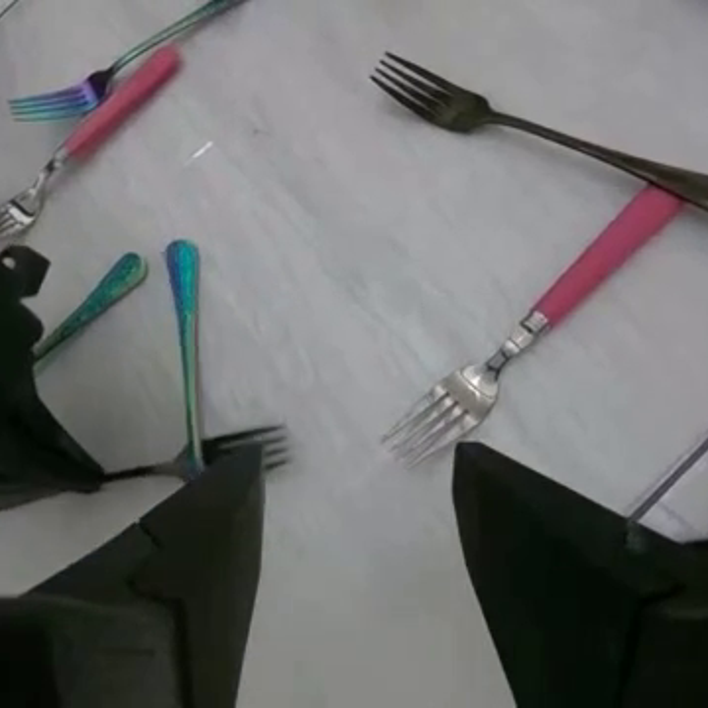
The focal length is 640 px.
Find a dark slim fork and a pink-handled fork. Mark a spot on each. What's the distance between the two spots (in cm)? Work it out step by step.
Dark slim fork: pixel (457, 109), depth ≈ 34.6 cm
Pink-handled fork: pixel (453, 410), depth ≈ 30.5 cm
Gap across the image ≈ 16.2 cm
Depth gap = 34.6 - 30.5 = 4.1 cm
Straight-line distance = √(gap across the image² + depth gap²) = √(16.2² + 4.1²) = 16.7 cm
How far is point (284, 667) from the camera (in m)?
0.295
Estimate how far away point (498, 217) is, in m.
0.329
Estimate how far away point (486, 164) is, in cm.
33.9
